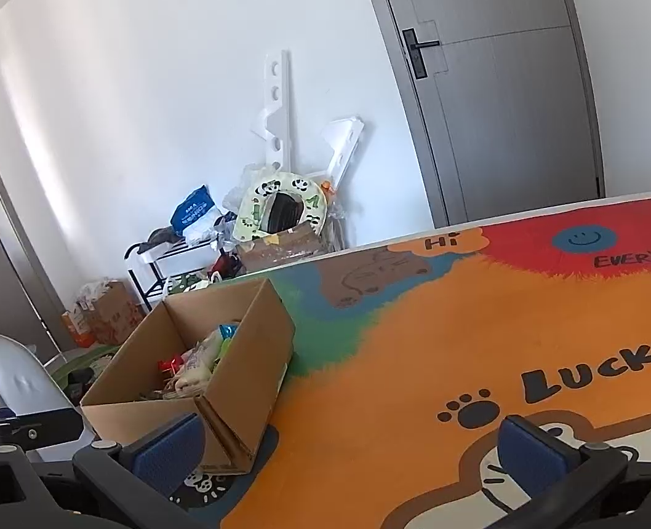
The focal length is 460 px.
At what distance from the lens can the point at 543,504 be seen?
62 mm

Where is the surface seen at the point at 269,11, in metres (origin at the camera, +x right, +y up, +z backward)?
(-0.260, 1.141, -1.834)

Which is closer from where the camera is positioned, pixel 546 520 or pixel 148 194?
pixel 546 520

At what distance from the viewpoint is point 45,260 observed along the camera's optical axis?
101.45 inches

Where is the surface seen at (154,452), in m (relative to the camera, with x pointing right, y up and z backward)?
(-0.044, -0.047, -0.104)

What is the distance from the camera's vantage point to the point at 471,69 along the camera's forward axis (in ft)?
5.90

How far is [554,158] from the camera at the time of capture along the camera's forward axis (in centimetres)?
188.0

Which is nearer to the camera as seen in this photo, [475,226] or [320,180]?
[475,226]

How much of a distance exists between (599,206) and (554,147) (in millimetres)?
1447

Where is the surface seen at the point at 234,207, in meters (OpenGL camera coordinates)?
(-0.393, 0.250, -1.964)

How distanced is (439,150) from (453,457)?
72.24 inches

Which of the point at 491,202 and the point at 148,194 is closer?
the point at 491,202

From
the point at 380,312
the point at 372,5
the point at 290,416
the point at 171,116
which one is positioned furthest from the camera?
the point at 171,116

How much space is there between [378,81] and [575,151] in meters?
0.94

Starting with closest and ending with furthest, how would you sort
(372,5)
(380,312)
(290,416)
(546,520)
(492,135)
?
(546,520) < (290,416) < (380,312) < (372,5) < (492,135)

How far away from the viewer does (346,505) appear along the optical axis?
0.32 meters

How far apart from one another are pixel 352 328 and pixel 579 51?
1830mm

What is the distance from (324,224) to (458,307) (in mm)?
1458

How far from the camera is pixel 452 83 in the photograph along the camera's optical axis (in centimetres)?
183.9

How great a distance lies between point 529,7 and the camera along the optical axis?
1.61 m

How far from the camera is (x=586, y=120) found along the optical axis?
1769 millimetres

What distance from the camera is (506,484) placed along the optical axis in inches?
11.16

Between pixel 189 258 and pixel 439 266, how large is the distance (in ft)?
6.19
